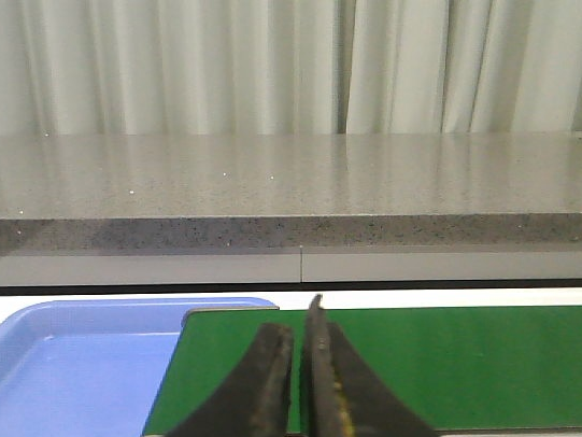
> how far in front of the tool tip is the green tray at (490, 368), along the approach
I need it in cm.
20.6
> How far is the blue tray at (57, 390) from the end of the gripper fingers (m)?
0.402
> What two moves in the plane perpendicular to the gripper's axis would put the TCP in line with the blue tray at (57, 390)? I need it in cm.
20.0 left / 20.6 down
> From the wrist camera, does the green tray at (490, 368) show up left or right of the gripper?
right
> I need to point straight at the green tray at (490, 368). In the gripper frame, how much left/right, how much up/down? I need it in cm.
13.0 right / 13.7 down
